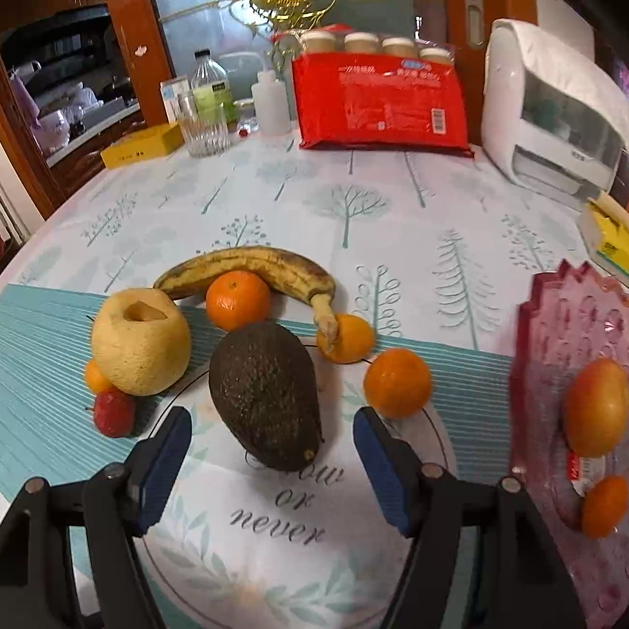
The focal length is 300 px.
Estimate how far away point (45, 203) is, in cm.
90.0
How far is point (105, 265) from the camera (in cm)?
29.3
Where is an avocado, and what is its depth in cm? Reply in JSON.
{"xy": [261, 370], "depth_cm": 13.6}
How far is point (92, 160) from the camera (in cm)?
109.6
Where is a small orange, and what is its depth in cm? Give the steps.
Location: (352, 346)
Edge pixels: (326, 357), (366, 322)
Size in pixels = √((366 − 326)² + (357 − 322)²) = 53 px
Real size ≈ 3.3 cm
Distance = focal length × real size ÷ size in pixels = 300 × 3.3 ÷ 53 = 18.7 cm
